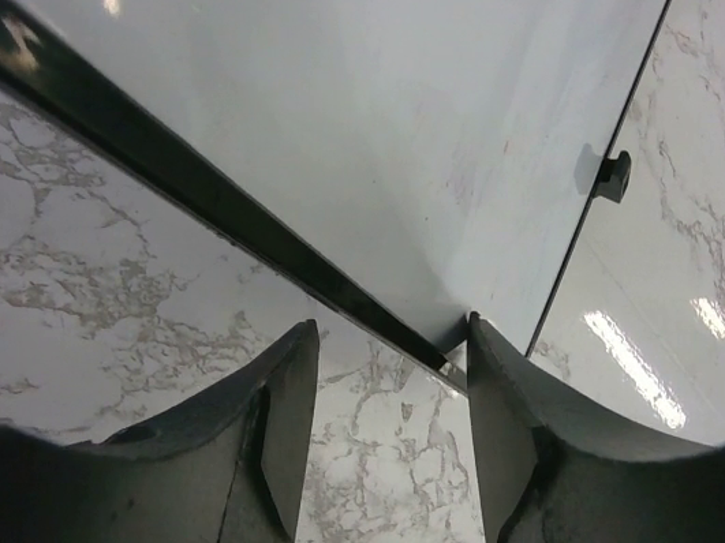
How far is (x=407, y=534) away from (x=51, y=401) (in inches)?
5.93

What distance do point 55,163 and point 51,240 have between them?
0.99 inches

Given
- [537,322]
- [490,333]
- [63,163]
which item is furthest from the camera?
[537,322]

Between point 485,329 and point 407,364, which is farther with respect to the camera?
point 407,364

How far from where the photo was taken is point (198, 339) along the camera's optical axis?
0.20 m

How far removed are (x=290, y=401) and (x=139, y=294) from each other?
0.10 metres

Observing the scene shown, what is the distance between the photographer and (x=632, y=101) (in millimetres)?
288

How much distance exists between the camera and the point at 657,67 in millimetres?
297

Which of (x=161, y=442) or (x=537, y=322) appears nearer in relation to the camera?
(x=161, y=442)

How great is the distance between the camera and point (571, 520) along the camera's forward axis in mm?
58

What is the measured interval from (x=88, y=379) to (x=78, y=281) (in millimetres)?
33

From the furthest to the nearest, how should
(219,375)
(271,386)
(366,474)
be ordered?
1. (366,474)
2. (219,375)
3. (271,386)

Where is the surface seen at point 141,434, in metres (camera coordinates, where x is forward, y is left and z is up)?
(0.076, 0.031, -0.023)

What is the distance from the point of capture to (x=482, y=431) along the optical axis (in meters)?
0.12

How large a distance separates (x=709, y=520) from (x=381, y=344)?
0.19 metres

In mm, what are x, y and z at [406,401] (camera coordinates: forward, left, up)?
(231, -19, -56)

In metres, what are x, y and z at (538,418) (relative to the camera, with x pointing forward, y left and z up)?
(0.079, -0.027, -0.022)

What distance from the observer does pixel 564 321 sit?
10.59 inches

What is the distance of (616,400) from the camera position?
0.29 metres

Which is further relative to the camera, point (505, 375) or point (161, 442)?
point (505, 375)

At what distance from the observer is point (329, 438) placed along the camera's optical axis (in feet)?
0.71

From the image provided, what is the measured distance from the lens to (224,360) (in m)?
0.20
